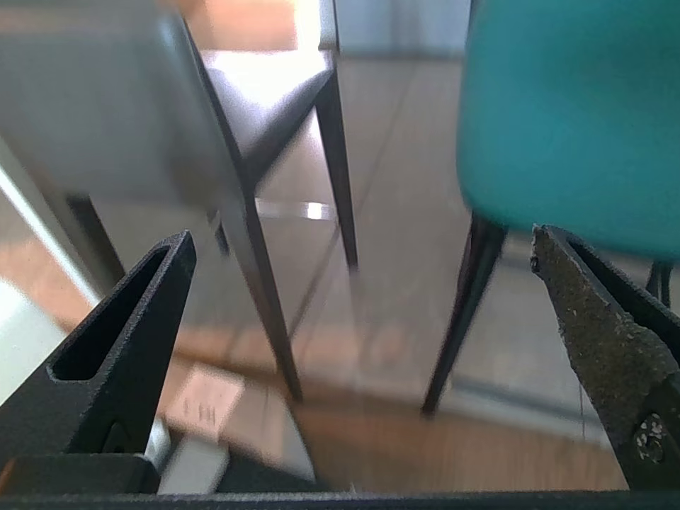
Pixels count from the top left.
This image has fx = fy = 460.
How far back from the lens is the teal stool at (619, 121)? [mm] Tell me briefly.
Roughly 353 millimeters.
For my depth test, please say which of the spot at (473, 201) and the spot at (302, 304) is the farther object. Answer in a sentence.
The spot at (302, 304) sits farther back.
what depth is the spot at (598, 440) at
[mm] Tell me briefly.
Approximately 846 millimeters.
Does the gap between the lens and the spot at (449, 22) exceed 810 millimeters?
yes
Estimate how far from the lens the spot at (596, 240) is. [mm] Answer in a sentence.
It's 464 millimeters away.
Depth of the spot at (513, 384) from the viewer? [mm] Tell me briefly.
Around 941 millimeters.
